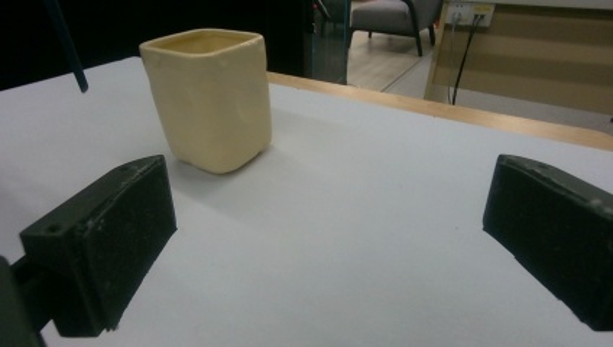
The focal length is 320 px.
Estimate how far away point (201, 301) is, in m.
0.188
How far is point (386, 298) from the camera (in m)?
0.186
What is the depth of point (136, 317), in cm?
18.0
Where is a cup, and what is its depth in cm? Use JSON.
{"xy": [206, 62], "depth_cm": 22.9}
